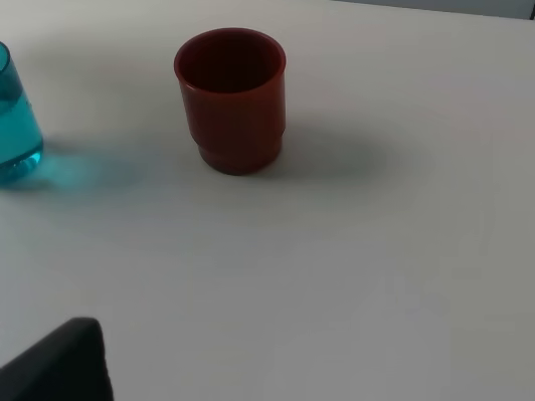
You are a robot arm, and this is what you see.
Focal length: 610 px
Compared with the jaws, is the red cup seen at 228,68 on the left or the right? left
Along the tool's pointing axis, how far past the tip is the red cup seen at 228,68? 35.2 cm
